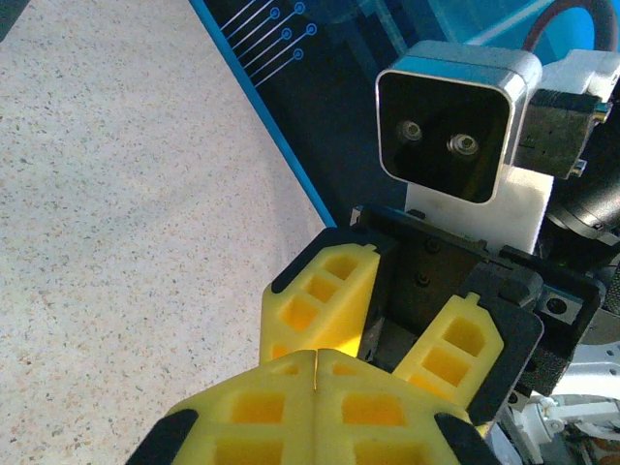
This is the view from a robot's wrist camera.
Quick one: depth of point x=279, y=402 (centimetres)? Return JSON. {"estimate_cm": 7.0}
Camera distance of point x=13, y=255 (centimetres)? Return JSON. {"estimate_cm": 23.9}
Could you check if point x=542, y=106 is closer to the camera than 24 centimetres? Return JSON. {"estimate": true}
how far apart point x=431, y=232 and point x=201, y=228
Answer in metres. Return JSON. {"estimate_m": 0.299}
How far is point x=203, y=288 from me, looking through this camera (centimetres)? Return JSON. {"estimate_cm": 36.3}
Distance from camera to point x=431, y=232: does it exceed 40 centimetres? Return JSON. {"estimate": false}
